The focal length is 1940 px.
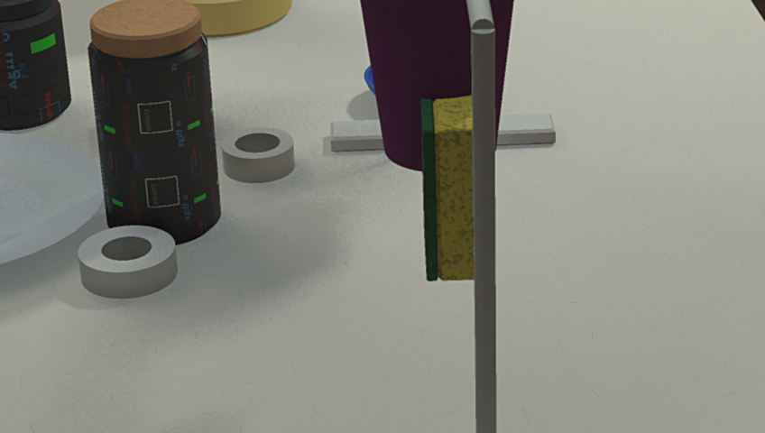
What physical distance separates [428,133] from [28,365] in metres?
0.328

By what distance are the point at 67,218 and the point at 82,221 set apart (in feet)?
0.055

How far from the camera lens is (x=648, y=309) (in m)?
1.175

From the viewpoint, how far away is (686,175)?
133.2cm

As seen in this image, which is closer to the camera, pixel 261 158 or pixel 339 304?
pixel 339 304

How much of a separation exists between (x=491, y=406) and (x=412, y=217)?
363mm

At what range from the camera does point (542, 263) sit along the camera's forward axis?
122.9 centimetres

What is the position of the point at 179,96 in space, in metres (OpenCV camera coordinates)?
(-0.127, -0.075, 1.215)

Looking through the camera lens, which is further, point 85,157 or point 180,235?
point 85,157

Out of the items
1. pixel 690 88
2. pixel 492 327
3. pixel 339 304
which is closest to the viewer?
pixel 492 327

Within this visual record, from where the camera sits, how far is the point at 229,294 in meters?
1.207

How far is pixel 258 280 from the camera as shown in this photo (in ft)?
4.006

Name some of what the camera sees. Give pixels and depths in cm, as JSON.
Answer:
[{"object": "jar", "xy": [154, 117], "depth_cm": 121.5}]

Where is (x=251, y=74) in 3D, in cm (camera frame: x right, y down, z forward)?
(-10.2, -11.1, 151.0)

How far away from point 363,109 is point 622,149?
201 millimetres

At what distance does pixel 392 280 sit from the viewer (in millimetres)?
1216

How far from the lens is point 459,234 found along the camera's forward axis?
3.191 ft

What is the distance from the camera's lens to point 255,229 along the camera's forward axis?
128.2 cm
